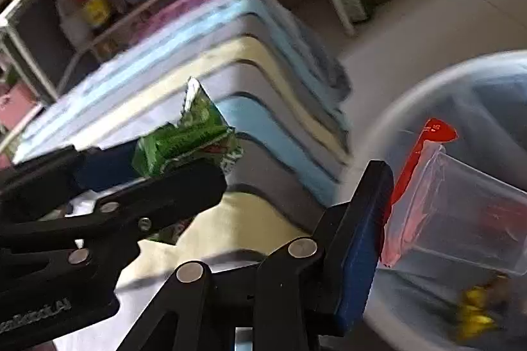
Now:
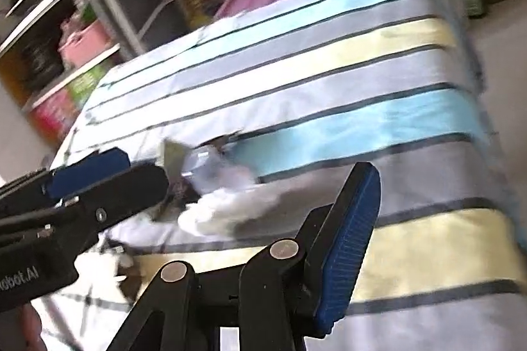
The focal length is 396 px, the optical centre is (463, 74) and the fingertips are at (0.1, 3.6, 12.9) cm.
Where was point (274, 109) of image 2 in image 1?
[130, 135]
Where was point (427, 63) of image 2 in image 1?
[228, 77]
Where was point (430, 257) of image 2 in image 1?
[200, 235]
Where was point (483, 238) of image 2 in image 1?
[235, 217]
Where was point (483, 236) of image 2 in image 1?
[236, 215]
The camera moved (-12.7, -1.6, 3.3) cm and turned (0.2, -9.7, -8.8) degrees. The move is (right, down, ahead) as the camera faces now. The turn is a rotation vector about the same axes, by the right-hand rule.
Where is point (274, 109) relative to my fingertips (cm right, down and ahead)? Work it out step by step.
In image 1: (130, 135)
Lens distortion: too large to triangulate
Estimated depth ~ 30.8 cm
Right of the camera ~ -16.0 cm
Down from the camera ~ 3.0 cm
Offset = (right, down, depth) - fingertips = (-16.0, 3.0, 30.8) - (0.1, 3.6, 12.9) = (-16.1, -0.6, 17.9) cm
Between the fingers? no
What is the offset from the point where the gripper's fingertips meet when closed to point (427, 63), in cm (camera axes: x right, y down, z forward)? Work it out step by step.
In image 1: (228, 77)
Lens distortion: too large to triangulate
Estimated depth ~ 31.3 cm
Right of the camera = (x - centre x) * depth / focal length = (427 - 463) * 31.3 / 396 = -2.8 cm
Down from the camera = (y - centre y) * depth / focal length = (63 - 74) * 31.3 / 396 = -0.9 cm
Offset = (right, down, depth) - fingertips = (-2.8, -0.9, 31.3) - (0.1, 3.6, 12.9) = (-2.9, -4.5, 18.4) cm
Between the fingers? no
